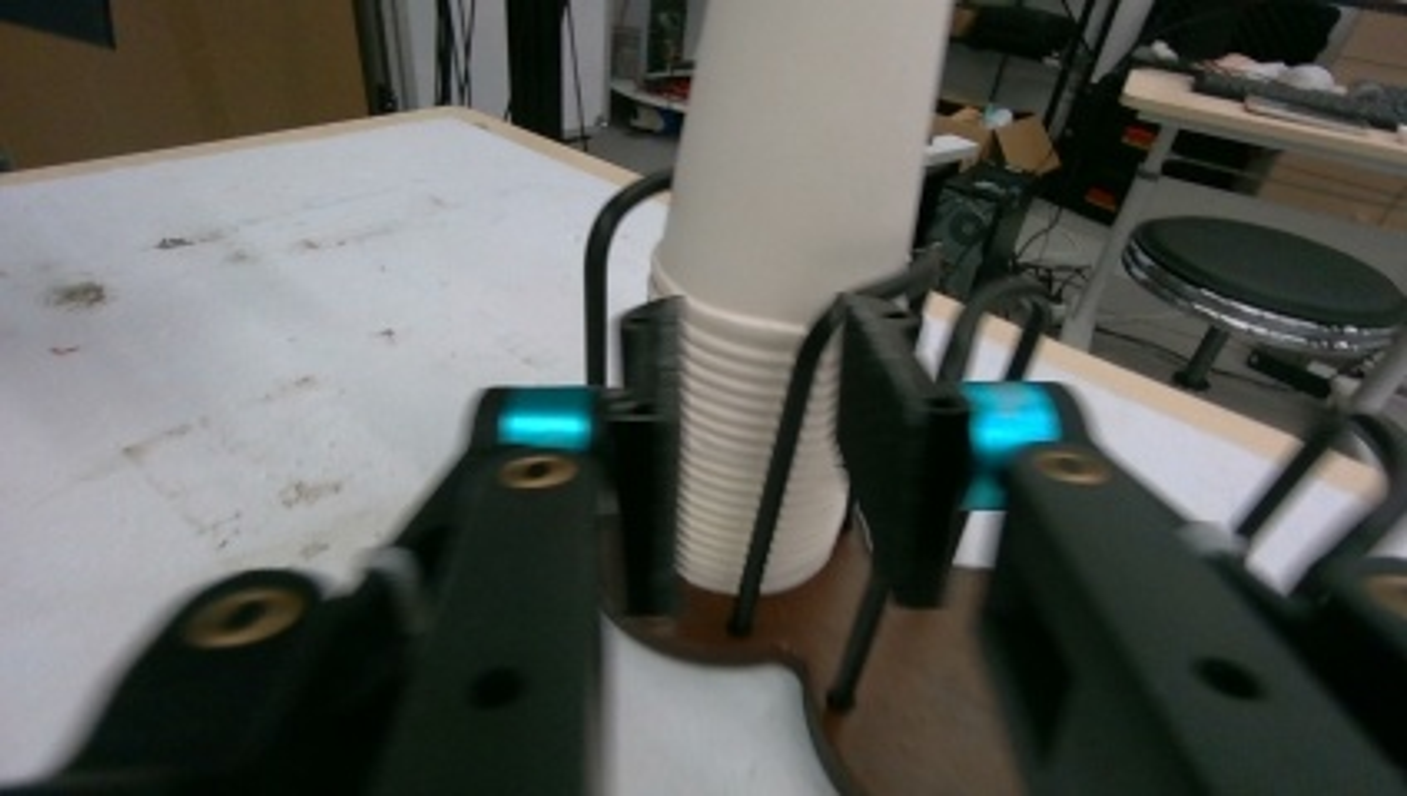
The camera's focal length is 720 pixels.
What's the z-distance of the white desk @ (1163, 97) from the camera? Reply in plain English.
About 1.142 m from the camera.
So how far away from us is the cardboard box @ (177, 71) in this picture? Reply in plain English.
It's roughly 1.551 m from the lens.
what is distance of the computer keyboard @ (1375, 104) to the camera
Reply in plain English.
Roughly 1.160 m from the viewpoint.
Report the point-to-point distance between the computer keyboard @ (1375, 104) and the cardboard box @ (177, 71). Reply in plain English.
Estimated: 2.271 m.
